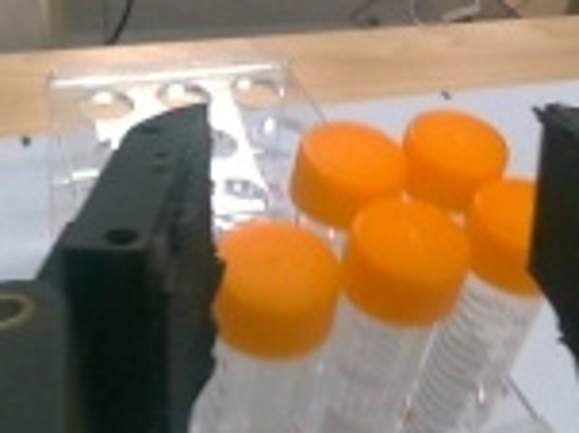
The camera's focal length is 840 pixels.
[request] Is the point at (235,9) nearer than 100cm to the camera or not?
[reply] nope
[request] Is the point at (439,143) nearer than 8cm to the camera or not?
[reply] nope
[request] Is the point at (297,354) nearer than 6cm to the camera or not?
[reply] nope
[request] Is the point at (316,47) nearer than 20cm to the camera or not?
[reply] nope
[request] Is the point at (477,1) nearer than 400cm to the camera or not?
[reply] yep
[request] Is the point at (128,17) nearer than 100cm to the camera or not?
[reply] nope
